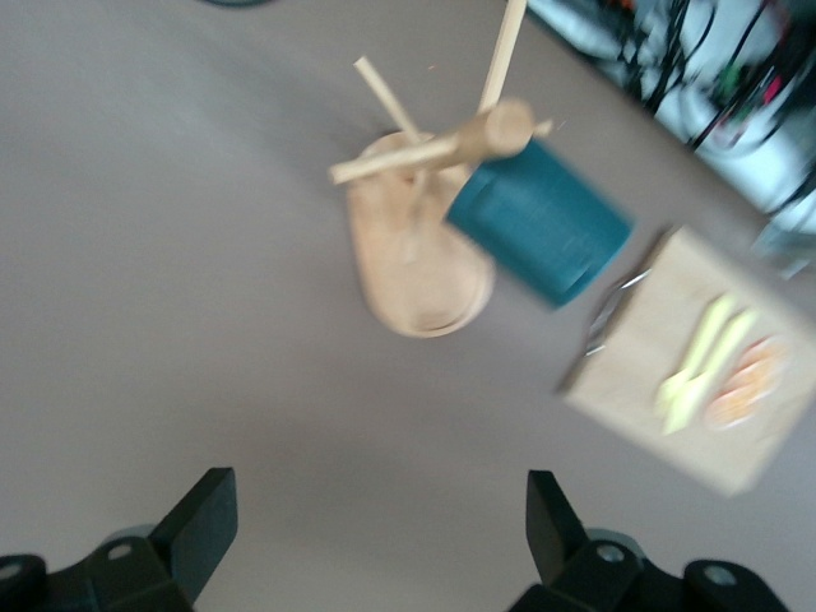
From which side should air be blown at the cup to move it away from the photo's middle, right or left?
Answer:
left
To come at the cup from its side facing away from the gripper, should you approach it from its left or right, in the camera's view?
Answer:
right
